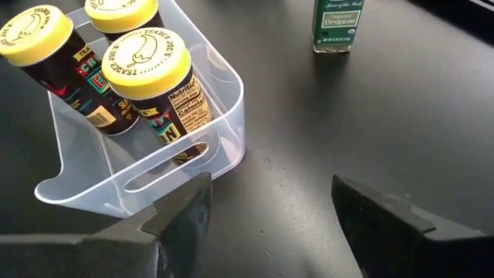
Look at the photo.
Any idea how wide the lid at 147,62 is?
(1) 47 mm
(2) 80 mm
1
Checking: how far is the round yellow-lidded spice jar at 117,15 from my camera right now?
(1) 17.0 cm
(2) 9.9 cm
1
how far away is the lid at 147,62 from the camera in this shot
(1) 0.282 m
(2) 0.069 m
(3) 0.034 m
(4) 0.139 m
4
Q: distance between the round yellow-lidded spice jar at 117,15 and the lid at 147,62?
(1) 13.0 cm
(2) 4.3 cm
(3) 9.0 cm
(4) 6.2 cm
4
